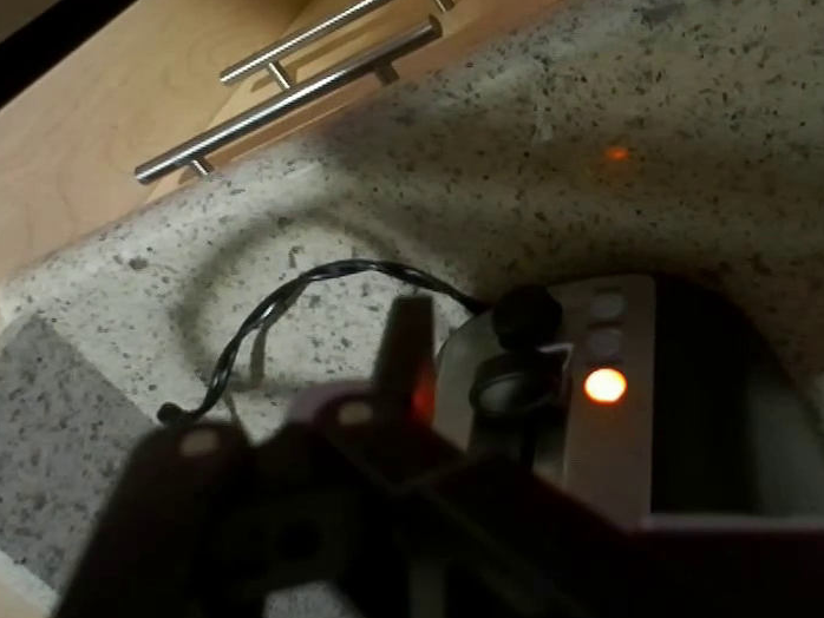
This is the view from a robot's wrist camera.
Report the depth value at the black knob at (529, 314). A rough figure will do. 34 cm
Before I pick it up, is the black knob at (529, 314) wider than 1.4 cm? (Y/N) Y
